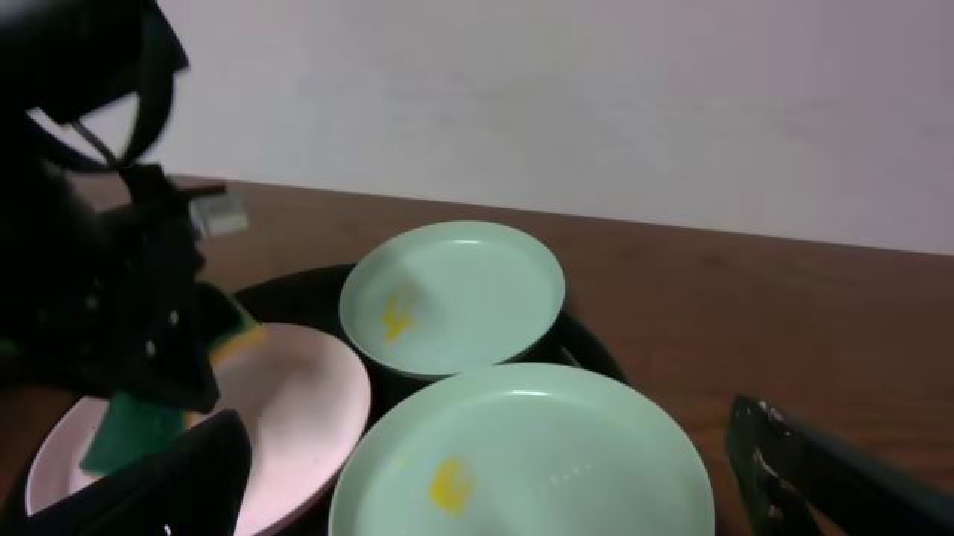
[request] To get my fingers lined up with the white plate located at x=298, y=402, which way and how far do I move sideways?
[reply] 12.0 cm left
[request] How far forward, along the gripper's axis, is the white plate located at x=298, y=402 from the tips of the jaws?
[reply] 18.7 cm
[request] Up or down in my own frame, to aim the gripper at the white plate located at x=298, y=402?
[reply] Down
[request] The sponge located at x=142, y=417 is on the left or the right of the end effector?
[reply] Left
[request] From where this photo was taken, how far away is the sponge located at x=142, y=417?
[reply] 21.8 cm
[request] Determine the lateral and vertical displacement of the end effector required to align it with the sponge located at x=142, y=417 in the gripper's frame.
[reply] 15.1 cm left, then 8.2 cm down
